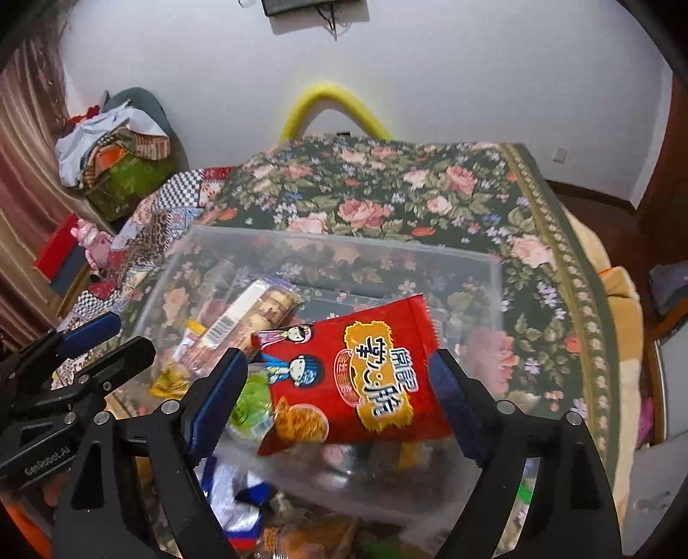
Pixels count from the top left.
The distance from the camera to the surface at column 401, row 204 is 342 mm.
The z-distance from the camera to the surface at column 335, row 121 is 1101 mm.
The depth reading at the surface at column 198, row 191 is 718 mm.
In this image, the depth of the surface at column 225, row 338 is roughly 190 mm.
